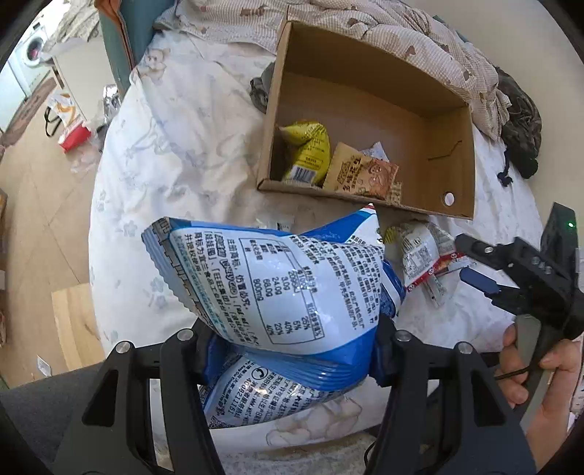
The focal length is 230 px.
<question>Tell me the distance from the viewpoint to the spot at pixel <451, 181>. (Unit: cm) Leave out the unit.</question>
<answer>27.5</answer>
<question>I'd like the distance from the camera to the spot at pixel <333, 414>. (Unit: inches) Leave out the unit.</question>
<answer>7.6</answer>
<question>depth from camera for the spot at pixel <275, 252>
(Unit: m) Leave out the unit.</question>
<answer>0.066</answer>
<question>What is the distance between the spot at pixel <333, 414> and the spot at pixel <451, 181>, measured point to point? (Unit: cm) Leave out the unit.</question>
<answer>35.5</answer>
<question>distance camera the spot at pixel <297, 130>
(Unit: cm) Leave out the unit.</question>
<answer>20.4</answer>
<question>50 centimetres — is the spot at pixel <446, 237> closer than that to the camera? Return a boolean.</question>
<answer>true</answer>
